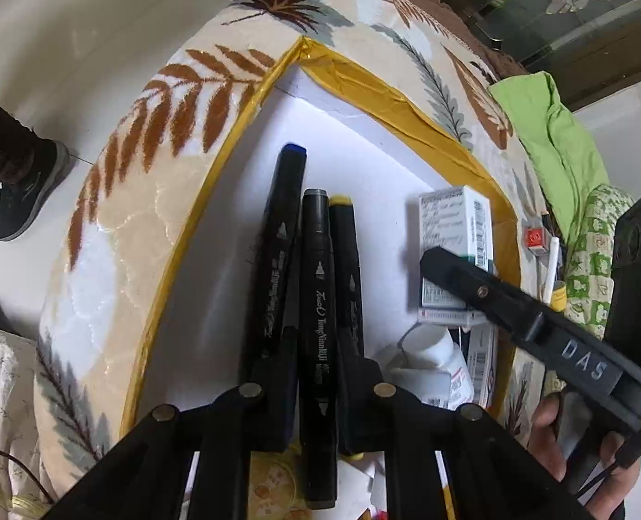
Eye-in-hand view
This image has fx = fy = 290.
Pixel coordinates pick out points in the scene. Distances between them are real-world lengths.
Question: Give an estimate of the distance between point x=254, y=304 and point x=134, y=175. Reply in plain English.
Answer: roughly 9.3 centimeters

Question: Need depth of the held marker at x=319, y=332 from the camera. Reply in plain English.
Answer: Approximately 10.9 centimeters.

Question: Need depth of point x=134, y=175 from the camera. Reply in plain English.
Answer: Somewhere near 11.9 centimeters.

Question: quick check: point x=438, y=272 or point x=254, y=304 closer to cam? Reply in plain English.
Answer: Point x=254, y=304, I think.

